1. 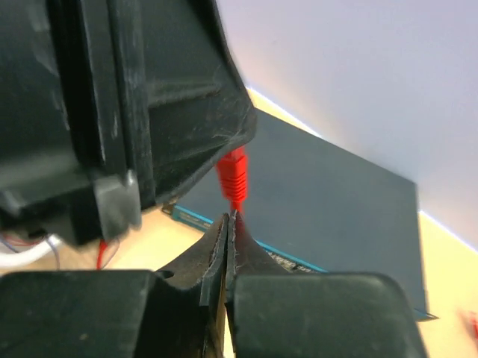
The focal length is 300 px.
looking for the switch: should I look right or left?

right

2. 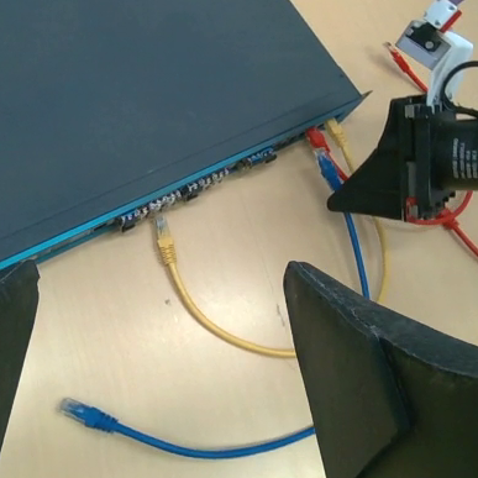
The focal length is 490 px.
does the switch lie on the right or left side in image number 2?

left

